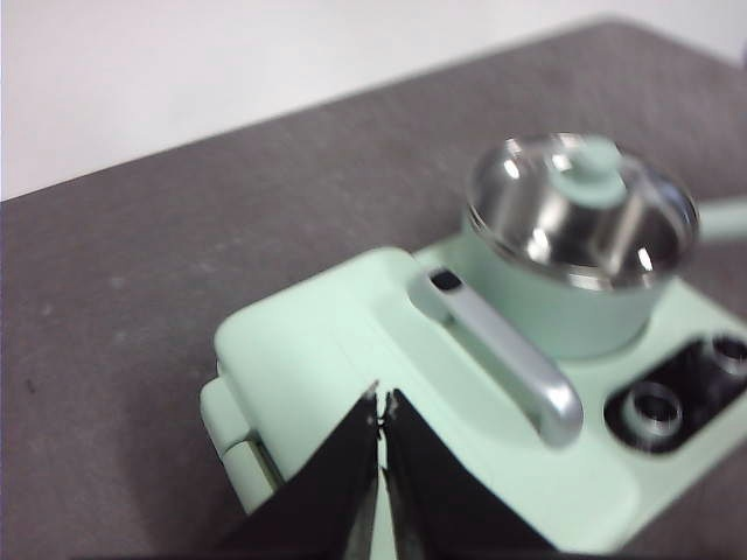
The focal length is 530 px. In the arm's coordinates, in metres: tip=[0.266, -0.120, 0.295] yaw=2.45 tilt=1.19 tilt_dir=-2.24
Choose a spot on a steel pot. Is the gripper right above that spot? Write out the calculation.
Steel pot: pixel (569, 273)
Where the gripper would land: below the image
Error right in the image ≈ 0.108 m
Error up in the image ≈ 0.175 m
Image right, in the arm's axes = (cos(yaw), sin(yaw)) = (cos(2.45), sin(2.45)) = (-0.770, 0.638)
Image up, in the arm's axes = (-sin(yaw), cos(yaw)) = (-0.638, -0.770)
Move = error right · image right + error up · image up = 0.108 · (-0.770, 0.638) + 0.175 · (-0.638, -0.770) = (-0.195, -0.066) m
Target = tip + move = (0.266, -0.120) + (-0.195, -0.066) = (0.071, -0.186) m
Distance to move = √((-0.195)² + (-0.066)²) = 0.206 m
Lined up (within 0.02 m)? 0.206 ≥ 0.02, so no
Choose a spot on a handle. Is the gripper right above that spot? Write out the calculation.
Handle: pixel (543, 391)
Where the gripper would land: below the image
Error right in the image ≈ 0.080 m
Error up in the image ≈ 0.106 m
Image right, in the arm's axes = (cos(yaw), sin(yaw)) = (cos(2.45), sin(2.45)) = (-0.770, 0.638)
Image up, in the arm's axes = (-sin(yaw), cos(yaw)) = (-0.638, -0.770)
Move = error right · image right + error up · image up = 0.080 · (-0.770, 0.638) + 0.106 · (-0.638, -0.770) = (-0.129, -0.031) m
Target = tip + move = (0.266, -0.120) + (-0.129, -0.031) = (0.137, -0.151) m
Distance to move = √((-0.129)² + (-0.031)²) = 0.133 m
Lined up (within 0.02 m)? 0.133 ≥ 0.02, so no
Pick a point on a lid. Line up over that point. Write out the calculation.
Lid: pixel (574, 209)
Where the gripper would land: below the image
Error right in the image ≈ 0.129 m
Error up in the image ≈ 0.239 m
Image right, in the arm's axes = (cos(yaw), sin(yaw)) = (cos(2.45), sin(2.45)) = (-0.770, 0.638)
Image up, in the arm's axes = (-sin(yaw), cos(yaw)) = (-0.638, -0.770)
Move = error right · image right + error up · image up = 0.129 · (-0.770, 0.638) + 0.239 · (-0.638, -0.770) = (-0.252, -0.102) m
Target = tip + move = (0.266, -0.120) + (-0.252, -0.102) = (0.014, -0.222) m
Distance to move = √((-0.252)² + (-0.102)²) = 0.272 m
Lined up before moving (within 0.02 m)? 0.272 ≥ 0.02, so no
